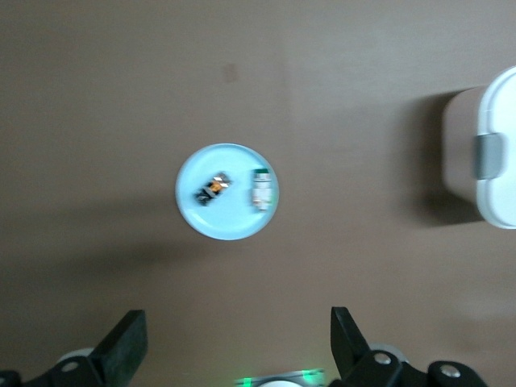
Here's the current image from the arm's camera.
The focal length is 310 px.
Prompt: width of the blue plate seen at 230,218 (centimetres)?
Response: Around 19.4 cm

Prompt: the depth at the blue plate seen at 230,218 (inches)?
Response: Around 24.2 in

